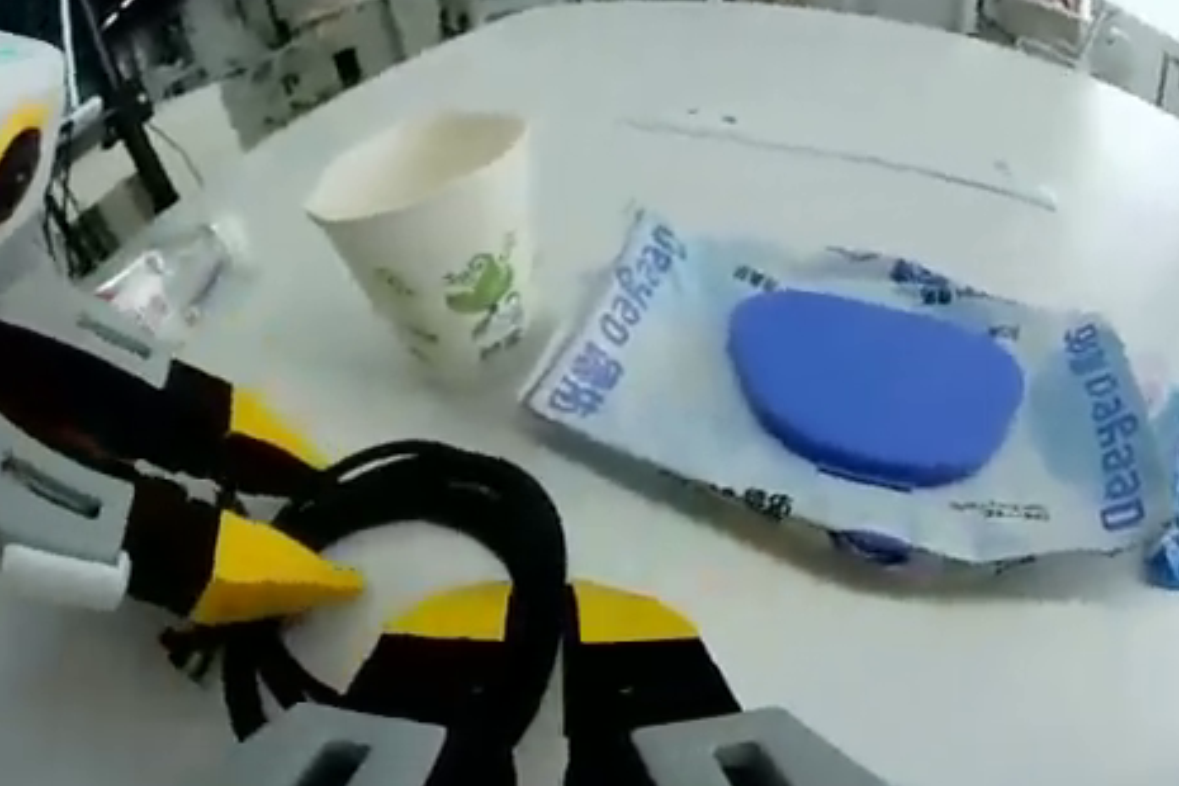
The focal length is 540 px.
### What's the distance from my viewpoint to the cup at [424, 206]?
It's 13.5 cm away.

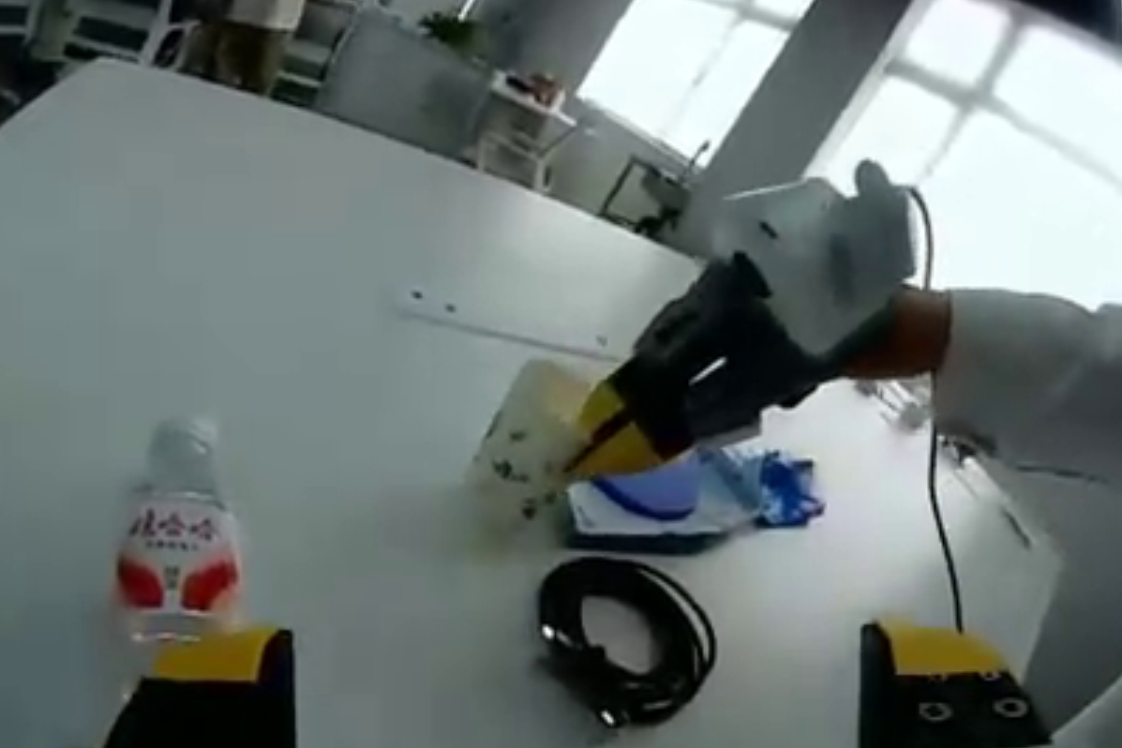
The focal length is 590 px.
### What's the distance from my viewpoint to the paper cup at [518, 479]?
It's 30.6 cm away.

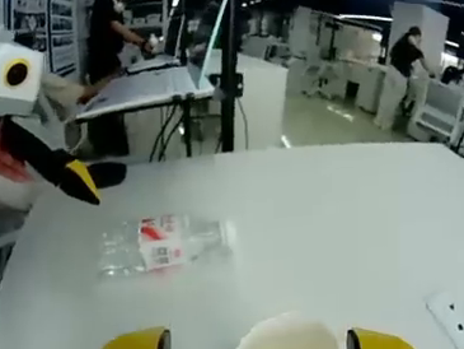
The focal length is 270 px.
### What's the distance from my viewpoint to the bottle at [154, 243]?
It's 28.1 cm away.

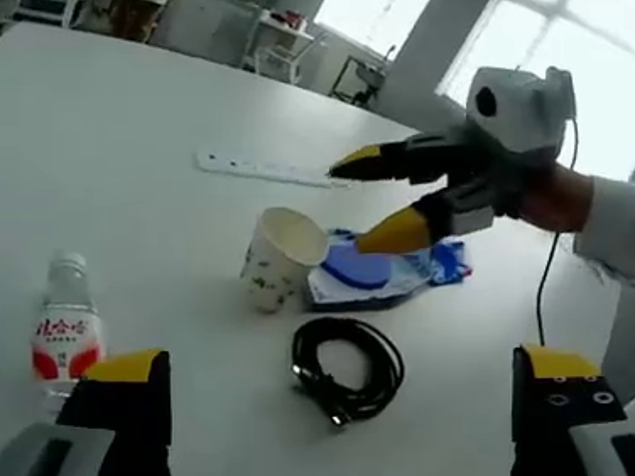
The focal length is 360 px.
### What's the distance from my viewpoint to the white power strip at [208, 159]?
It's 49.2 cm away.

